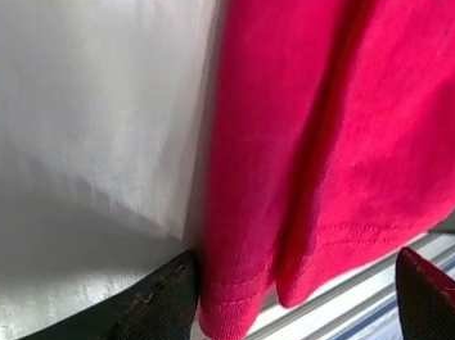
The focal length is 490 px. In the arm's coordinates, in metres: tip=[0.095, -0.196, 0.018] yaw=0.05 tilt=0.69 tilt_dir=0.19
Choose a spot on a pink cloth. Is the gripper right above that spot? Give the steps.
Pink cloth: at (391, 12)
Where the gripper would land: (275, 240)
Error right in the image ≈ 0.044 m
Error up in the image ≈ 0.060 m
Image right, in the arm's axes = (cos(yaw), sin(yaw)) = (cos(0.05), sin(0.05)) = (0.999, 0.050)
Image up, in the arm's axes = (-sin(yaw), cos(yaw)) = (-0.050, 0.999)
Move = error right × image right + error up × image up = 0.044 × (0.999, 0.050) + 0.060 × (-0.050, 0.999) = (0.041, 0.062) m
Target = tip + move = (0.095, -0.196) + (0.041, 0.062) = (0.136, -0.134) m
Distance to move = √(0.041² + 0.062²) = 0.074 m
Lined up (within 0.02 m)? 0.074 ≥ 0.02, so no
